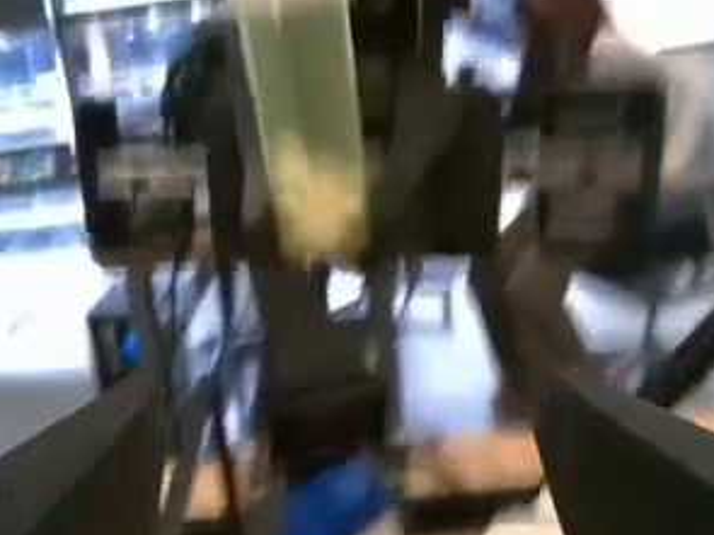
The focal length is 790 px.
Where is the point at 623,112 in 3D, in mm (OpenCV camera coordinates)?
(82, -48, 253)

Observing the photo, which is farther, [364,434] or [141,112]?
[364,434]

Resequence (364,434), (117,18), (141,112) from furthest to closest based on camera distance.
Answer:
1. (117,18)
2. (364,434)
3. (141,112)

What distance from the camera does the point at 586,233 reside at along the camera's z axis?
0.26 meters

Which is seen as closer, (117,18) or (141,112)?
(141,112)

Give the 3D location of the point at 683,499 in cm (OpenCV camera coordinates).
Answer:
(3.0, 2.2, 7.6)

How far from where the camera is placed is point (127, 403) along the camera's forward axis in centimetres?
9.0

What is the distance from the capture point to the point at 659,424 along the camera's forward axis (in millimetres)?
88

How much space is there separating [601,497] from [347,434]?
1.445ft

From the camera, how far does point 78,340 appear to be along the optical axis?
11.784ft

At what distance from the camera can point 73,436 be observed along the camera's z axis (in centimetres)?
7.9

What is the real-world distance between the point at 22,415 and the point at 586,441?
10.379ft

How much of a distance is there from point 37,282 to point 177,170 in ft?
13.71

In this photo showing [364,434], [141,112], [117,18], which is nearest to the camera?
[141,112]

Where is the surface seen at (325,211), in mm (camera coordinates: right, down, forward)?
(-7, -12, 172)

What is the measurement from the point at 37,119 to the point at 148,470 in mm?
4200

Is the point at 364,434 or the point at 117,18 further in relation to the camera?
the point at 117,18

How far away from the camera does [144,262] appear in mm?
268

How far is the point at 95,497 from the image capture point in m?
0.07

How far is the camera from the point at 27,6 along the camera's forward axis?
148.09 inches

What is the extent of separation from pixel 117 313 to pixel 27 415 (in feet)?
2.51

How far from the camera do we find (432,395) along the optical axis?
2.64 metres

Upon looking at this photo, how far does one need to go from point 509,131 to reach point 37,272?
421.3 cm
